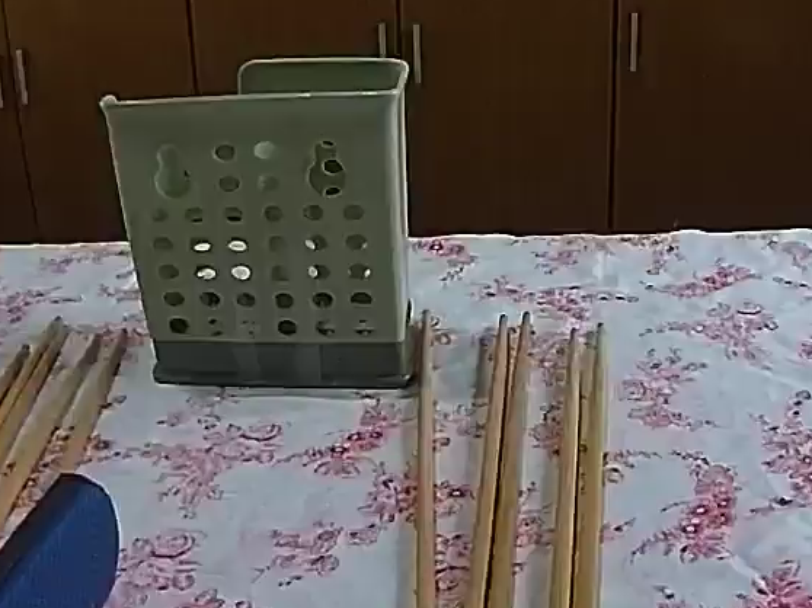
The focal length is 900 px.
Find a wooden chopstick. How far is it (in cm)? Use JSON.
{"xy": [521, 348], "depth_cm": 44.3}
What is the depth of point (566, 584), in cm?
29.2
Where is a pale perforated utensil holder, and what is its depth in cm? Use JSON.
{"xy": [262, 202], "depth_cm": 38.4}
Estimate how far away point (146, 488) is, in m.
0.343
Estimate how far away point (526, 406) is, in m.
0.402
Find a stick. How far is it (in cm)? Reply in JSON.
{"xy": [569, 426], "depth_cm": 38.0}
